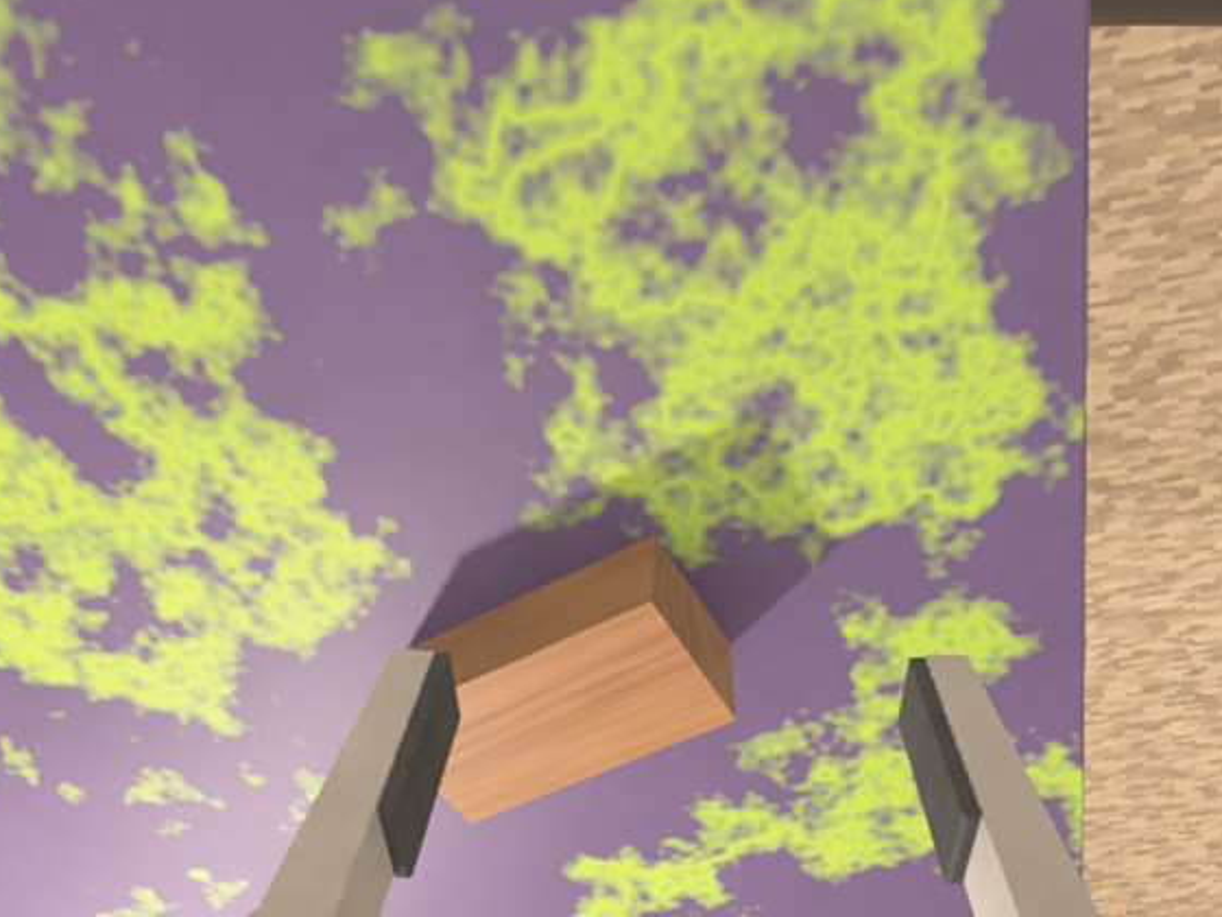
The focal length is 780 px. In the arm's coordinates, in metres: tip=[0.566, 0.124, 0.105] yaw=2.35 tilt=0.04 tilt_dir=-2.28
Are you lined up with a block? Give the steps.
Block: pixel (581, 680)
Where the gripper would land: (681, 359)
Error right in the image ≈ -0.026 m
Error up in the image ≈ -0.082 m
Image right, in the arm's axes = (cos(yaw), sin(yaw)) = (cos(2.35), sin(2.35)) = (-0.703, 0.711)
Image up, in the arm's axes = (-sin(yaw), cos(yaw)) = (-0.711, -0.703)
Move = error right × image right + error up × image up = -0.026 × (-0.703, 0.711) + (-0.082) × (-0.711, -0.703) = (0.077, 0.039) m
Target = tip + move = (0.566, 0.124) + (0.077, 0.039) = (0.643, 0.163) m
Distance to move = √(0.077² + 0.039²) = 0.086 m
Lined up (within 0.02 m)? 0.086 ≥ 0.02, so no
